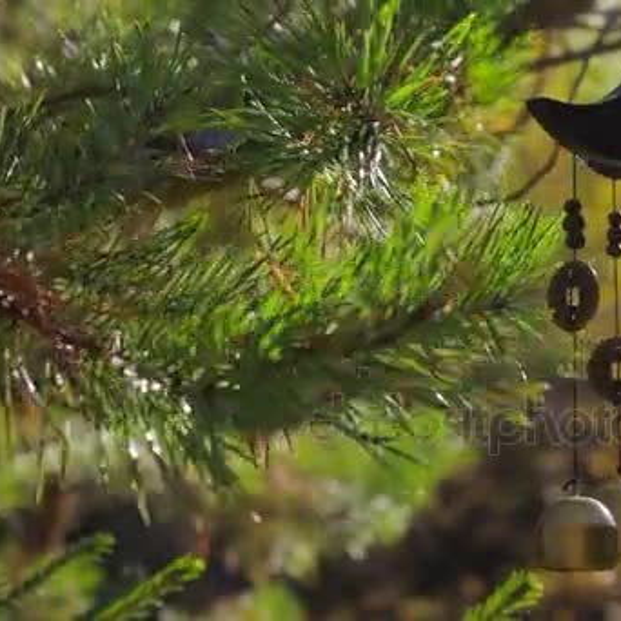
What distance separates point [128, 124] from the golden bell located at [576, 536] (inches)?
8.6 inches
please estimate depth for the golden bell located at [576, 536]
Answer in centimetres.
91.1 centimetres
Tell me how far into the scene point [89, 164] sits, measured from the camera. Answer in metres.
0.778 metres
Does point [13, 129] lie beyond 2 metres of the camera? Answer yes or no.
No
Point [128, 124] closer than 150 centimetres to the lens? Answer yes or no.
Yes
